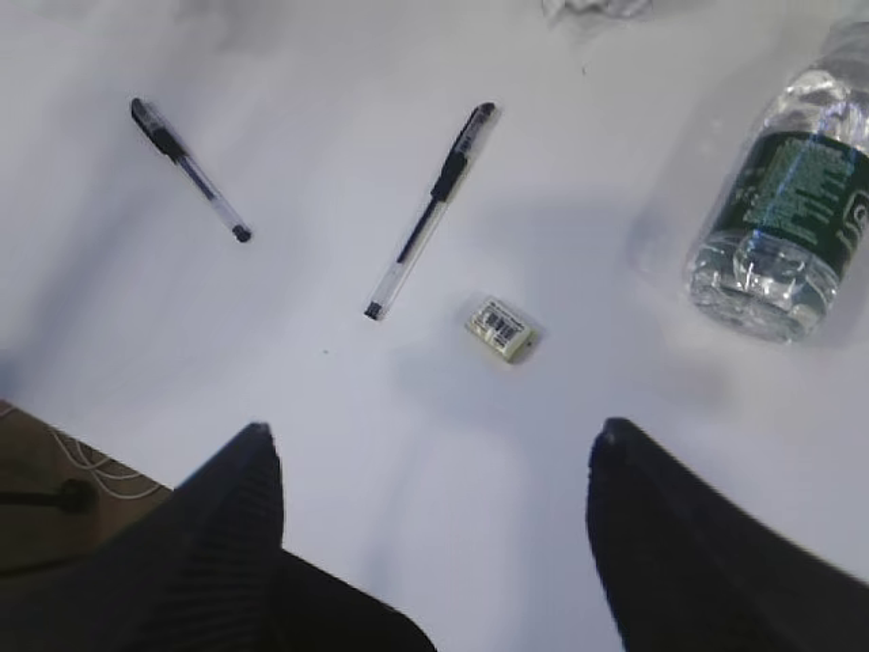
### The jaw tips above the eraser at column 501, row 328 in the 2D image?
no

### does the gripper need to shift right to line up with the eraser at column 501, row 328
yes

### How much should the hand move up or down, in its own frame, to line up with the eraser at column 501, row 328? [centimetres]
8.9 down

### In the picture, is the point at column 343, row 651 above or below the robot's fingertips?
below

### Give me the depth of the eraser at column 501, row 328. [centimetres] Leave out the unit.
35.9

